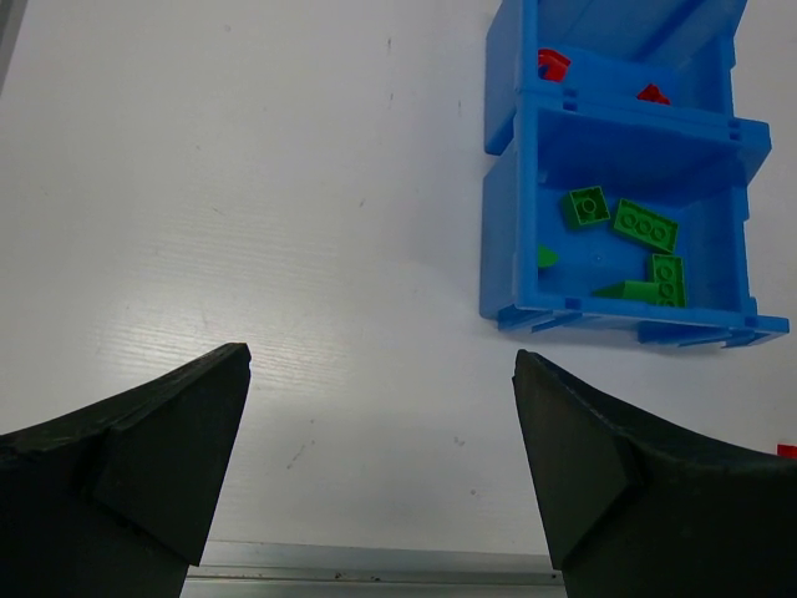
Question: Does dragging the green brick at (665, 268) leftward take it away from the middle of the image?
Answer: No

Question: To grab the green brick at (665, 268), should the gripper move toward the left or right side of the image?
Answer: Right

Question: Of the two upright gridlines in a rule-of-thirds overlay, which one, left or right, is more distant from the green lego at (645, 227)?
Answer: Left

